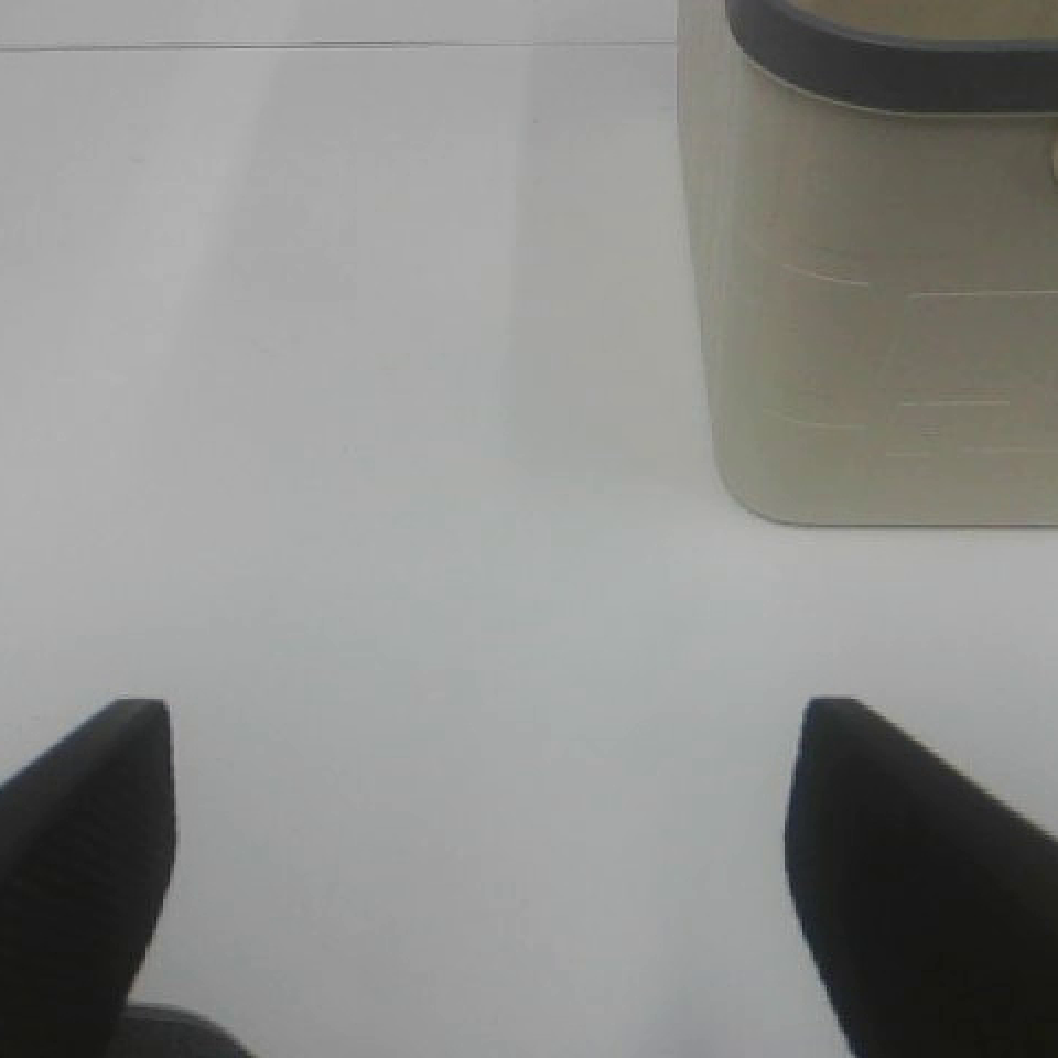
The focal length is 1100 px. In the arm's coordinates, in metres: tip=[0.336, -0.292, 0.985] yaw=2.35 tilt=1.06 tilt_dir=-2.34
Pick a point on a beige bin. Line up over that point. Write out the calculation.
Beige bin: at (922, 331)
Where the gripper would land: below the picture
Error right in the picture: about 0.142 m
Error up in the picture: about 0.212 m
Picture right, in the arm's axes = (cos(yaw), sin(yaw)) = (cos(2.35), sin(2.35)) = (-0.703, 0.711)
Picture up, in the arm's axes = (-sin(yaw), cos(yaw)) = (-0.711, -0.703)
Move = error right * picture right + error up * picture up = 0.142 * (-0.703, 0.711) + 0.212 * (-0.711, -0.703) = (-0.251, -0.048) m
Goal = tip + move = (0.336, -0.292) + (-0.251, -0.048) = (0.085, -0.340) m
Distance to move = sqrt((-0.251)^2 + (-0.048)^2) = 0.256 m
Already lined up (within 0.02 m)? 0.256 >= 0.02, so no
